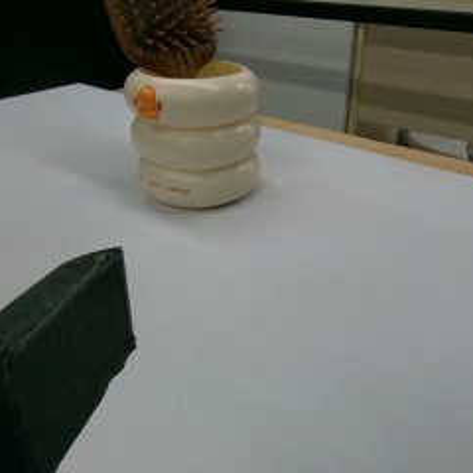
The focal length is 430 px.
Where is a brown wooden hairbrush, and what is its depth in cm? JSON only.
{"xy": [166, 28], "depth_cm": 31.5}
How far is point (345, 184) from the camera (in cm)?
39.2
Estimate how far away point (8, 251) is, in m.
0.283
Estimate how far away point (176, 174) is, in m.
0.322
